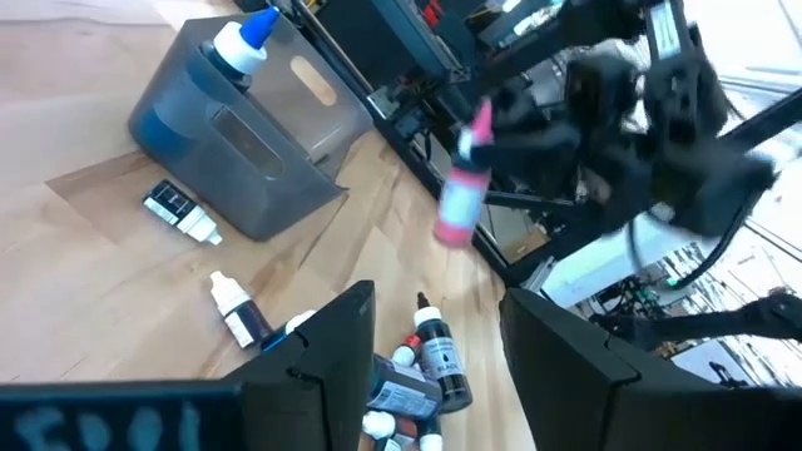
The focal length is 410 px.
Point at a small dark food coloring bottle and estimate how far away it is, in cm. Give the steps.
Location: (405, 392)
Endpoints: (399, 414), (410, 369)
Apparent span = sqrt((410 - 399)^2 + (414 - 369)^2) = 46 px
Actual span ≈ 2.6 cm
Depth = focal length * actual span / apparent span = 410 * 2.6 / 46 = 23.2 cm
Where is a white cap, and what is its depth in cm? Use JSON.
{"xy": [229, 295], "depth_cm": 19.7}
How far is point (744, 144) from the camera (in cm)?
55.9
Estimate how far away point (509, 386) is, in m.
0.43
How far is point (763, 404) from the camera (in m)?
0.04
